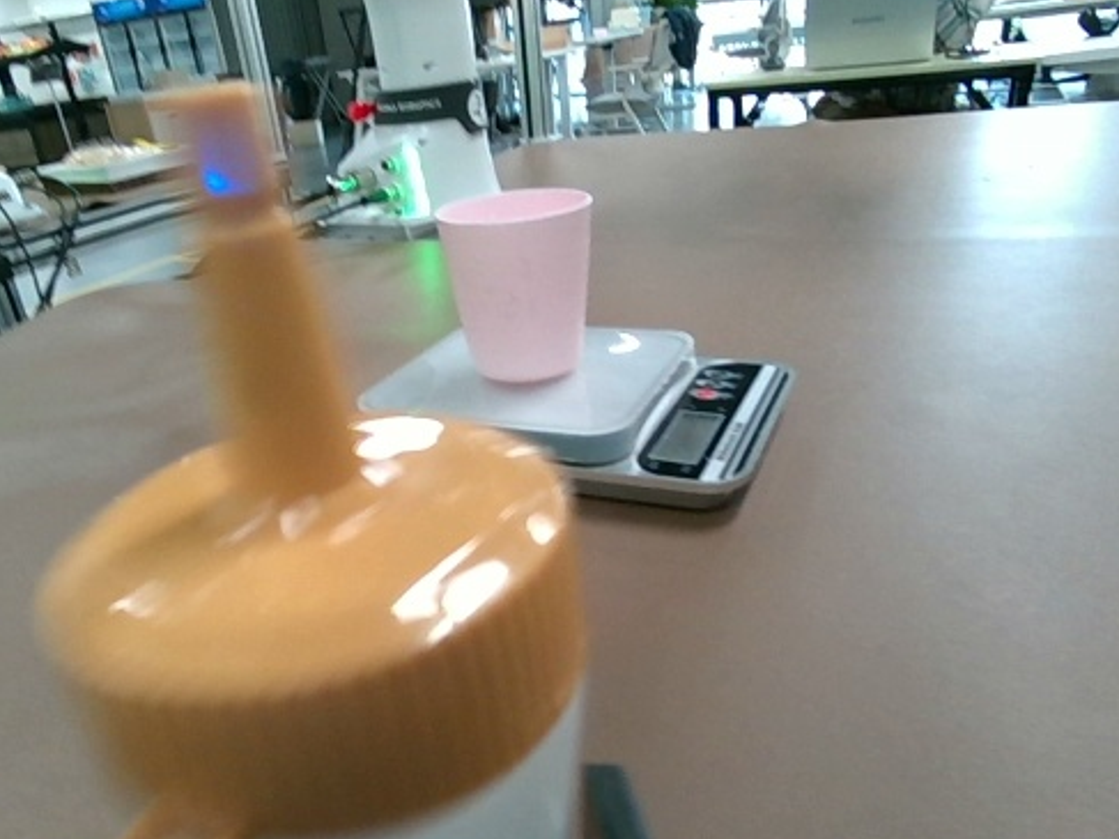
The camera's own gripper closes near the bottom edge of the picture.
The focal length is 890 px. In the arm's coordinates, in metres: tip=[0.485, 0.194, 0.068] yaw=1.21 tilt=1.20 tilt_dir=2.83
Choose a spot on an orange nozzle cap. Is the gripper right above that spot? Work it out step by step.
Orange nozzle cap: pixel (315, 594)
Spot straight below the gripper: below the image
Error right in the image ≈ 0.004 m
Error up in the image ≈ -0.045 m (as if seen from straight overhead; perspective puts the point's pixel above the landing spot)
Image right, in the arm's axes = (cos(yaw), sin(yaw)) = (cos(1.21), sin(1.21)) = (0.353, 0.936)
Image up, in the arm's axes = (-sin(yaw), cos(yaw)) = (-0.936, 0.353)
Move = error right × image right + error up × image up = 0.004 × (0.353, 0.936) + (-0.045) × (-0.936, 0.353) = (0.044, -0.012) m
New position = tip + move = (0.485, 0.194) + (0.044, -0.012) = (0.529, 0.182) m
Distance to move = √(0.044² + (-0.012)²) = 0.046 m
Lined up (within 0.02 m)? 0.046 ≥ 0.02, so no
